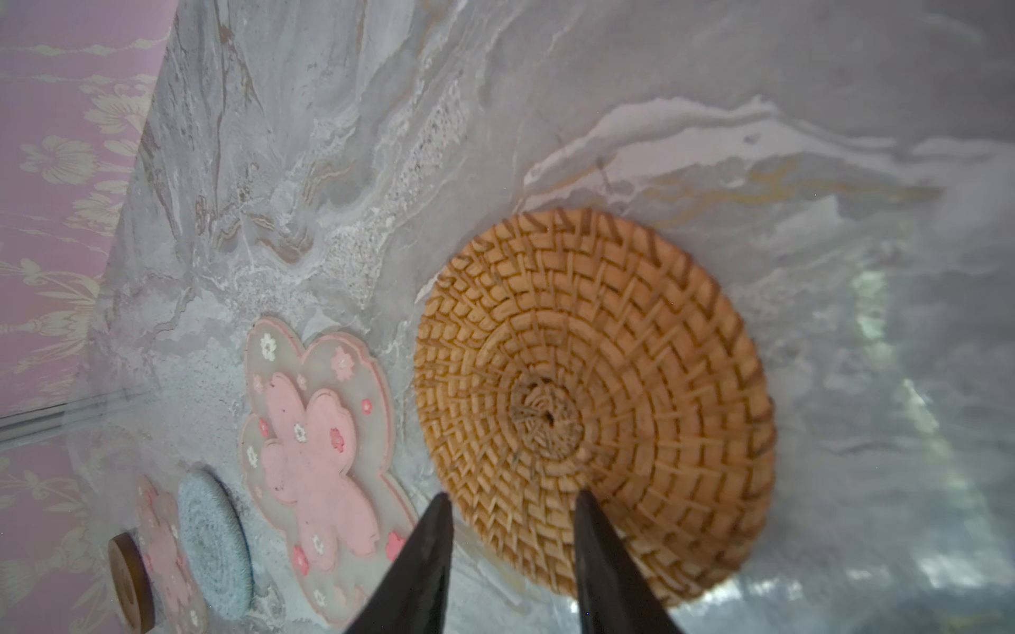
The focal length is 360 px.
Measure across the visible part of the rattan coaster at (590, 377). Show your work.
Real size ≈ 10.6 cm
Opposite edges: (415, 386), (772, 421)
Size in pixels = sqrt((772 - 415)^2 + (421 - 386)^2) = 359 px
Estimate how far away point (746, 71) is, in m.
0.075
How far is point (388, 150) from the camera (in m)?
0.131
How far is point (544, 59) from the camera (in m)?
0.097
